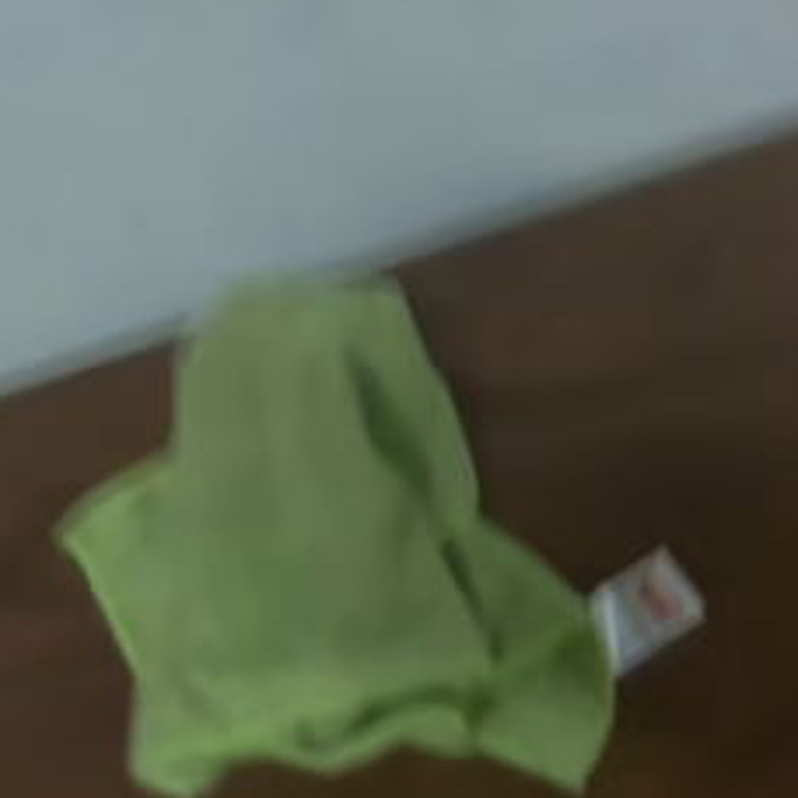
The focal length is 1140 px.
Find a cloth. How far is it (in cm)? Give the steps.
Position in the image: (341, 624)
Edge pixels: (329, 290), (342, 769)
Apparent size = sqrt((342 - 329)^2 + (769 - 290)^2) = 479 px
Actual size: about 14.3 cm
Distance from the camera = focal length * actual size / apparent size = 1140 * 14.3 / 479 = 34.0 cm
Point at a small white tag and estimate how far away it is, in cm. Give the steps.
Position in the image: (645, 603)
Edge pixels: (603, 636), (687, 578)
Apparent size = sqrt((687 - 603)^2 + (636 - 578)^2) = 102 px
Actual size: about 3.1 cm
Distance from the camera = focal length * actual size / apparent size = 1140 * 3.1 / 102 = 34.6 cm
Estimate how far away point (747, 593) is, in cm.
33.5
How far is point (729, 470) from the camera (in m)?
0.363
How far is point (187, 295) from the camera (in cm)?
46.4
